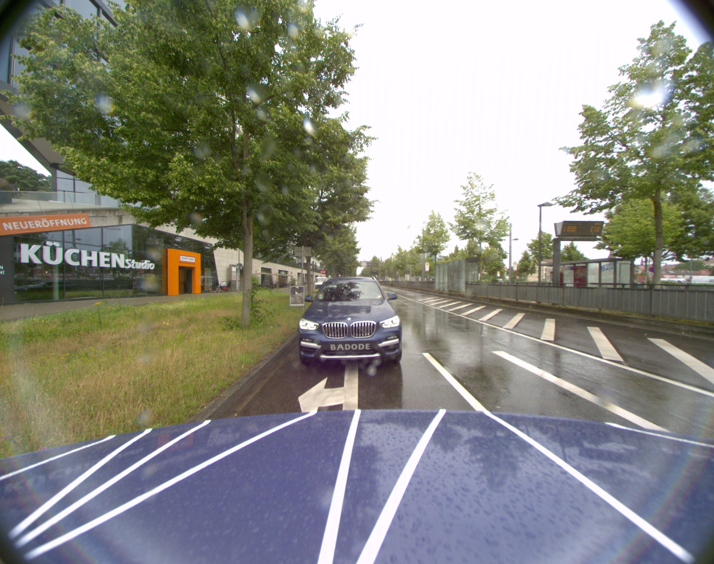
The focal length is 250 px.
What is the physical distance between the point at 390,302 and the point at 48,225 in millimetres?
19196

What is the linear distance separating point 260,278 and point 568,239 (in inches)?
1598

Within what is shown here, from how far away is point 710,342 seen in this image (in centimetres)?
568

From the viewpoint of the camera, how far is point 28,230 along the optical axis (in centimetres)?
1256

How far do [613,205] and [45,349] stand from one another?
1540cm

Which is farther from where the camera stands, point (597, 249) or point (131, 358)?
point (597, 249)

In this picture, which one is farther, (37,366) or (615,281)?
(615,281)

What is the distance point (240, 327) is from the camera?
6.78 m

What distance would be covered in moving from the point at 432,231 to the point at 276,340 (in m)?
24.6

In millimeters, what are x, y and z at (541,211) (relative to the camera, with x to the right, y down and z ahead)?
(8129, -3273, 11131)

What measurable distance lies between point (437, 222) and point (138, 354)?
26.1 meters

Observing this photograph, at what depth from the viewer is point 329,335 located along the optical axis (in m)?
3.94

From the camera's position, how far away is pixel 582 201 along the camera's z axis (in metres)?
8.96

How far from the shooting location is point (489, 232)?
16994 mm

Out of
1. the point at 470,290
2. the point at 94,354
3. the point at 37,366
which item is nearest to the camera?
the point at 37,366

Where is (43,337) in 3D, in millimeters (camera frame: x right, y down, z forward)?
(-6788, 1142, 5404)

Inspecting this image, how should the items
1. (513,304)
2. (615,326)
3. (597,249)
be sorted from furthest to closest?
(597,249) → (513,304) → (615,326)

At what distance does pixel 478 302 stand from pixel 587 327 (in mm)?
7647

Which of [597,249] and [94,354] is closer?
[94,354]

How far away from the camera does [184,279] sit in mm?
24481

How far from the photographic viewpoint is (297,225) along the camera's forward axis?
9.70 metres

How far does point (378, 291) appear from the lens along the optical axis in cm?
585

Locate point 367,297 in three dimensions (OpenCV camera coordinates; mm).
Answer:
(237, 331, 6495)
